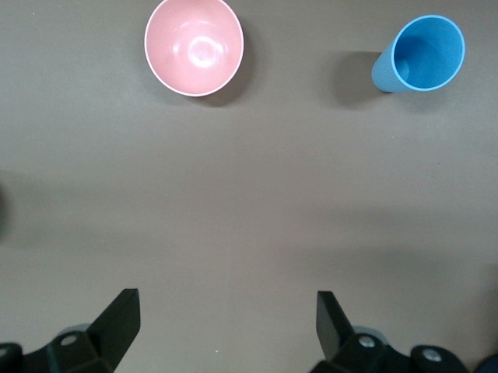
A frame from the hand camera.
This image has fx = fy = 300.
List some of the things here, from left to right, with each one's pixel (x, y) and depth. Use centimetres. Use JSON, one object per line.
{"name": "pink bowl", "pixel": [194, 47], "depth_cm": 44.9}
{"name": "blue plastic cup", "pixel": [427, 54], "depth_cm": 39.8}

